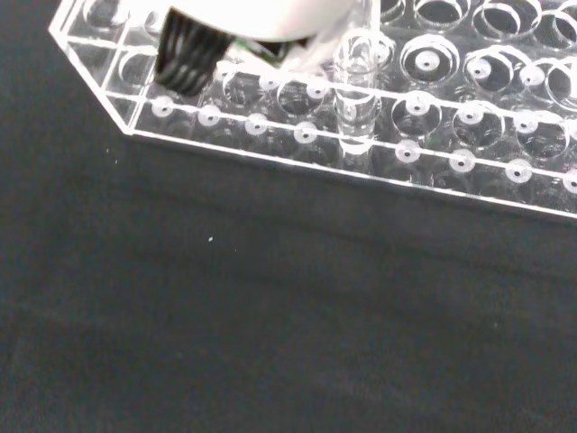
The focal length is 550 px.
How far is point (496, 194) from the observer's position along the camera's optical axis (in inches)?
9.52

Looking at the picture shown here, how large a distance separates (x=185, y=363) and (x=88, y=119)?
0.131m

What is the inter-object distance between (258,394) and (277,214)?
7.8cm

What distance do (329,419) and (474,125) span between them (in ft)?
0.447

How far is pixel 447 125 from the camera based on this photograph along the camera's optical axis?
9.45 inches

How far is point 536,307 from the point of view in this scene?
0.741 feet

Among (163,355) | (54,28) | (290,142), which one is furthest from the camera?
(290,142)

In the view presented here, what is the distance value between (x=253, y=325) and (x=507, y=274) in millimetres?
108

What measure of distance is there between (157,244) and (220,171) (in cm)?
4.5

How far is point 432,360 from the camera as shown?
0.222 meters

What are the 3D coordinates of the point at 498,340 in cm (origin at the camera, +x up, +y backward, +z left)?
(-4.9, -22.2, -8.3)

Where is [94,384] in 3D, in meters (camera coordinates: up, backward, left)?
(-0.069, -0.229, 0.081)

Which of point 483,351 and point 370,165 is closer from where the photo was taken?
point 483,351

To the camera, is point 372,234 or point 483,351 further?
point 372,234

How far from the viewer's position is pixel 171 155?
264mm

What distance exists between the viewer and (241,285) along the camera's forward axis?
9.40 inches

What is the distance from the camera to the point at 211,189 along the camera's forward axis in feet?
0.840

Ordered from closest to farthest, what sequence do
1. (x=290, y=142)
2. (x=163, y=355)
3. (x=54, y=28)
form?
(x=54, y=28), (x=163, y=355), (x=290, y=142)

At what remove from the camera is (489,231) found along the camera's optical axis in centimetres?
23.8

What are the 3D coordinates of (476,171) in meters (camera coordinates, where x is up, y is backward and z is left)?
(0.020, -0.244, -0.082)

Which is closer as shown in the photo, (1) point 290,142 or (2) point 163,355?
(2) point 163,355

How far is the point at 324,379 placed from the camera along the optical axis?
222 millimetres
